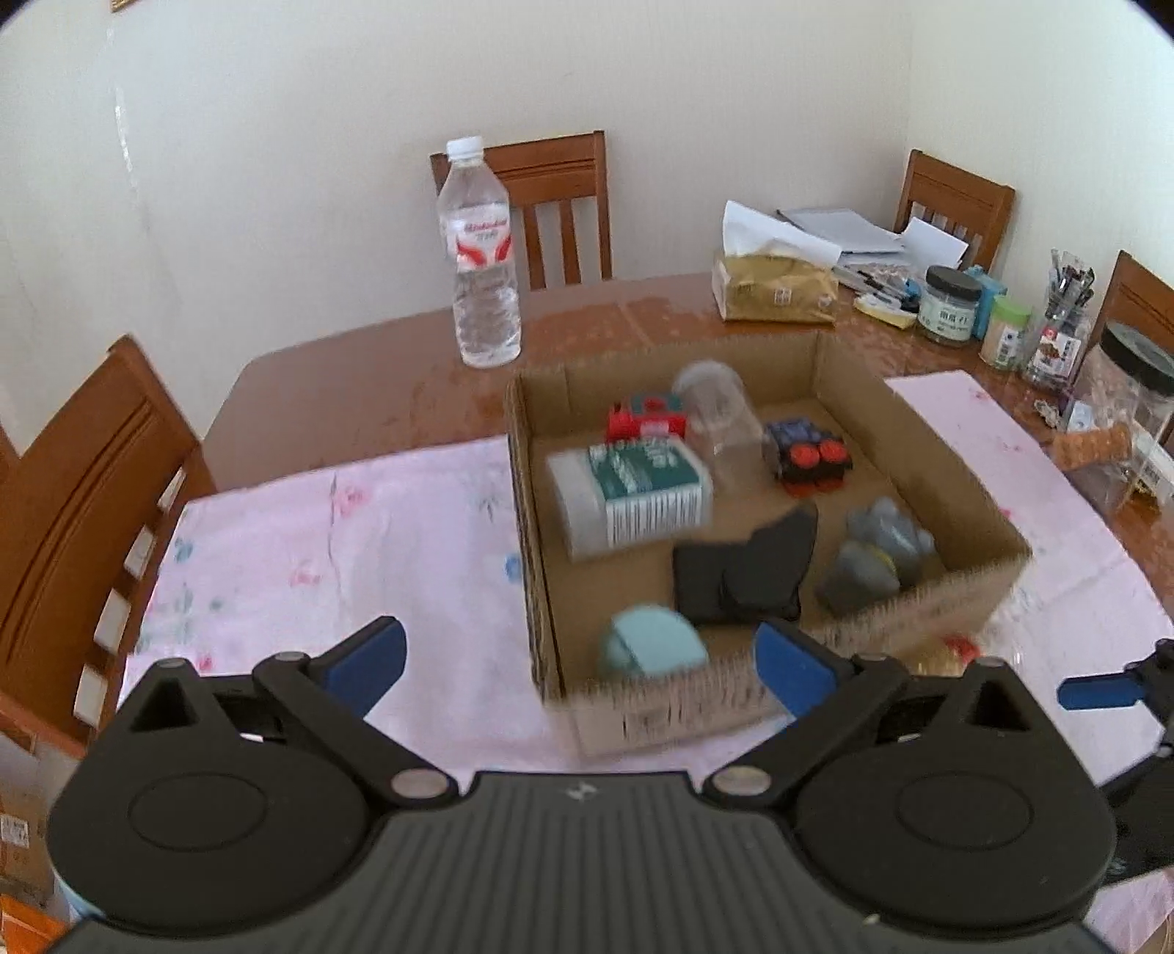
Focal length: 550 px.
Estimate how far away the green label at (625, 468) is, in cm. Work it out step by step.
Actual size ≈ 5.3 cm
Endpoints: (594, 475), (684, 457)
Size in pixels = √((684 − 594)² + (475 − 457)²) = 92 px
Distance from the camera = focal length × actual size / size in pixels = 550 × 5.3 / 92 = 31.7 cm
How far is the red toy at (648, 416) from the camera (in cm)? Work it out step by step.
Actual size ≈ 4.9 cm
Endpoints: (608, 419), (685, 415)
Size in pixels = √((685 − 608)² + (419 − 415)²) = 77 px
Distance from the camera = focal length × actual size / size in pixels = 550 × 4.9 / 77 = 35.0 cm
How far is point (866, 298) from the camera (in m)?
0.580
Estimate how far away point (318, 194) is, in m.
1.003
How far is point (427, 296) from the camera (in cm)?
124.2
